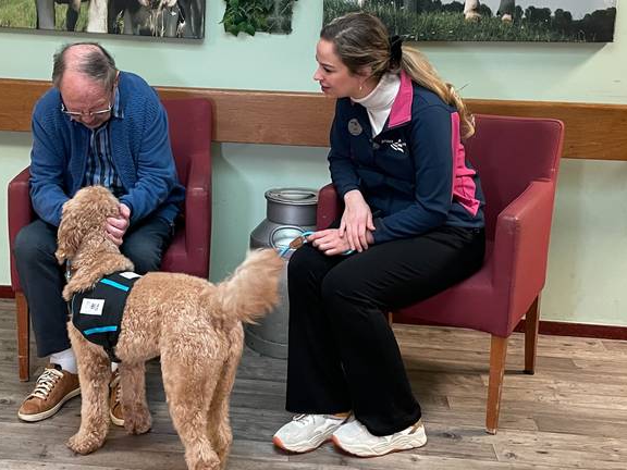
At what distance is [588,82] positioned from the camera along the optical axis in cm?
341

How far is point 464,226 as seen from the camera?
2.70m

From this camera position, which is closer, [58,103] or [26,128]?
[58,103]

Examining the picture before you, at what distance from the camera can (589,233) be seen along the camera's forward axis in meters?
3.57

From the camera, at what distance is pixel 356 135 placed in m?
2.76

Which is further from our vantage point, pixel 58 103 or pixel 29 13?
pixel 29 13

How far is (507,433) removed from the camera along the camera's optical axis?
2.81 m

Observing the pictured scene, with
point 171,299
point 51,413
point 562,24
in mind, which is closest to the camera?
point 171,299

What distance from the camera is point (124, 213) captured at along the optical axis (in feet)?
8.54

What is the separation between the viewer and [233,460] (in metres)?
2.56

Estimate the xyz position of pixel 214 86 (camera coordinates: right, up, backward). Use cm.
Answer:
(-38, 58, -349)

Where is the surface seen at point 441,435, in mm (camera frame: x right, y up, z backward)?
(392, -616, -2775)

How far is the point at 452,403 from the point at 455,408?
0.04 metres

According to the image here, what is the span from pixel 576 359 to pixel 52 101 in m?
2.11

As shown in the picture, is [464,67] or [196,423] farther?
[464,67]

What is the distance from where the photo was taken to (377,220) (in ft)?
8.93

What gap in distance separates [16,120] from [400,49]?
1587 mm

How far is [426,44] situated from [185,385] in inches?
69.7

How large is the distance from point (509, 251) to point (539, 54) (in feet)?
3.59

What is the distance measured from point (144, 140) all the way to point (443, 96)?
3.09 ft

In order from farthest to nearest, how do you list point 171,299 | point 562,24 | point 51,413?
point 562,24 > point 51,413 > point 171,299

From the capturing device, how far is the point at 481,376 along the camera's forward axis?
323 cm

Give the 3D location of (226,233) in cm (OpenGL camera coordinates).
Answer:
(-35, 1, -367)
